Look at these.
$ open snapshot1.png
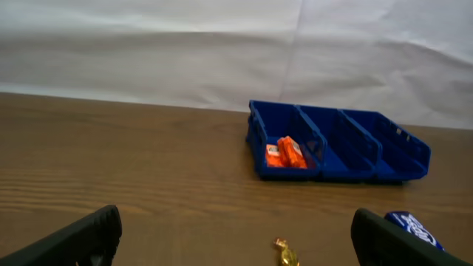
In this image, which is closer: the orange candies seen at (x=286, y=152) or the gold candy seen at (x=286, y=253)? The gold candy.
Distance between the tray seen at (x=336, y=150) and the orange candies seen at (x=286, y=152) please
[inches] 5.7 inches.
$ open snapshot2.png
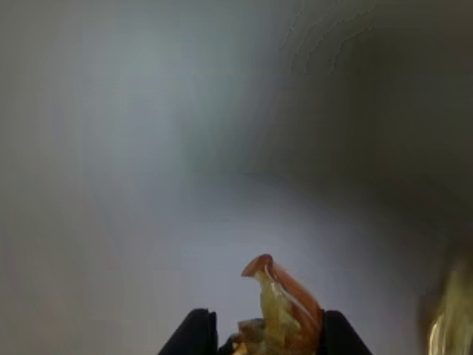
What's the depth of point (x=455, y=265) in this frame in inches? 7.9 inches.
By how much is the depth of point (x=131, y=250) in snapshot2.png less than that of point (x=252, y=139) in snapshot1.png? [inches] 8.8 inches.
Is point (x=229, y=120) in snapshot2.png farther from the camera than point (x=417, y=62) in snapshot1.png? No.
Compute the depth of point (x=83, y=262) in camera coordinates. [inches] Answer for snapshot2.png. 8.7 inches.
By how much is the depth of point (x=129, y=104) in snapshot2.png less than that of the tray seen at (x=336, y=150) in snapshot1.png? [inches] 11.3 inches.
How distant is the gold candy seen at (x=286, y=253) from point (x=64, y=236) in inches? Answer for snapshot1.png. 10.0 inches.
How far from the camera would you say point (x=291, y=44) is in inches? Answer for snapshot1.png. 21.7 inches.
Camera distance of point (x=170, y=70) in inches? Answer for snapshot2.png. 7.9 inches.
